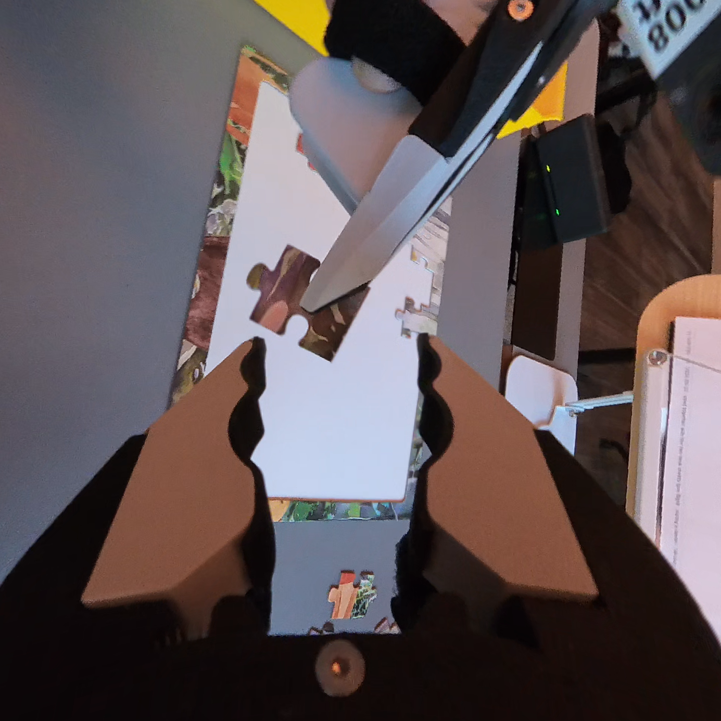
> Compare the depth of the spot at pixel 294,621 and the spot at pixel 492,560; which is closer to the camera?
the spot at pixel 492,560
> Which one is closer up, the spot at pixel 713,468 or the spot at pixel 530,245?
the spot at pixel 713,468
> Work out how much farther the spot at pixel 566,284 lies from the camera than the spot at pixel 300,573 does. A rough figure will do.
about 27 centimetres
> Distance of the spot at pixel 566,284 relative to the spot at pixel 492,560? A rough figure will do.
about 56 centimetres
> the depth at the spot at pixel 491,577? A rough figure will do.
about 6 centimetres
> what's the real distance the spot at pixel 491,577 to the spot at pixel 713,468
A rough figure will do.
about 36 centimetres
